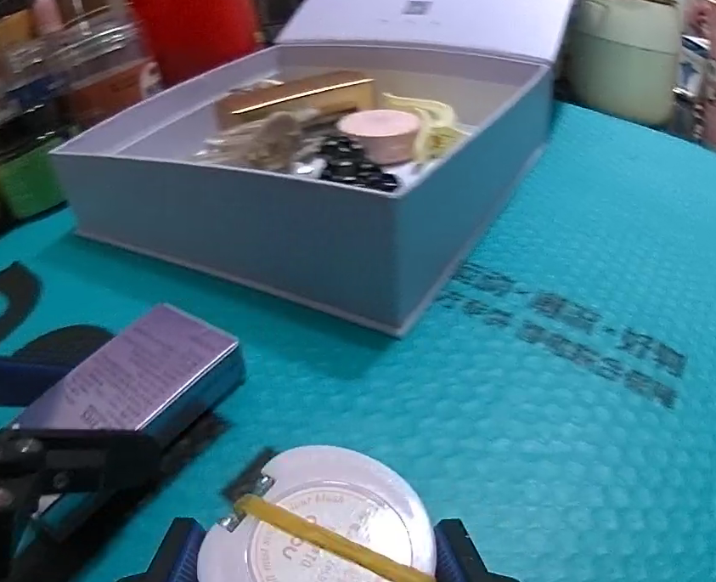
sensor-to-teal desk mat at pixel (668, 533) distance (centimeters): 12
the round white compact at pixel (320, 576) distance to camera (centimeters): 10
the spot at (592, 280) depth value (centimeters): 22
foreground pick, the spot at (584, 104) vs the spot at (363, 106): spot at (363, 106)
